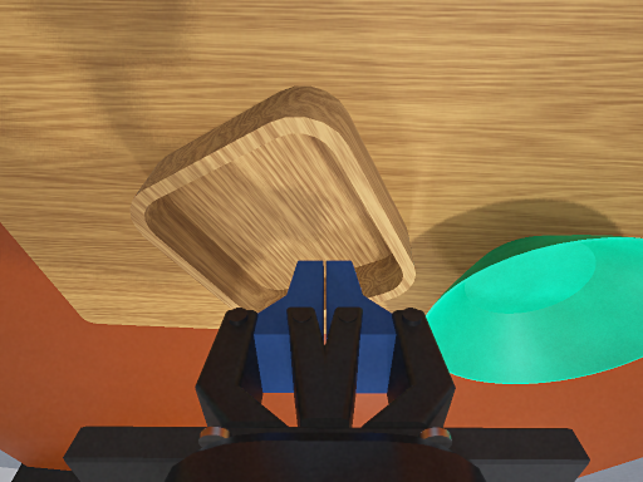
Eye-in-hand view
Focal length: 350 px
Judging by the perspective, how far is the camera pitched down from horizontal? 45°
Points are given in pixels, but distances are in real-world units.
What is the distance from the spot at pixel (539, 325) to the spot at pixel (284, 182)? 18 cm
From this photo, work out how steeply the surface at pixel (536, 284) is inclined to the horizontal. 0°
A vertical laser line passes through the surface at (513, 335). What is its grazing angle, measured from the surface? 44°
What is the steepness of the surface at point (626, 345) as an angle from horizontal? 49°
